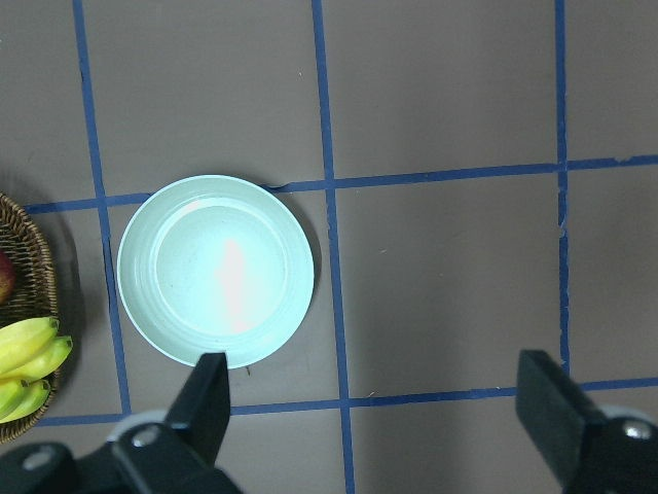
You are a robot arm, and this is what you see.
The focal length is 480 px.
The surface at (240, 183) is 0.022 meters above the table.
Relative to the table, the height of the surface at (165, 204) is 0.016 meters.
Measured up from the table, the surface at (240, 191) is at 0.017 meters.
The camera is 0.499 meters above the table.
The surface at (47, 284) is 0.035 meters above the table.
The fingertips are 0.345 meters off the table.
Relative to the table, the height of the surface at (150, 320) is 0.017 meters.
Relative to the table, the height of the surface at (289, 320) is 0.016 meters.
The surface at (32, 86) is 0.000 meters above the table.
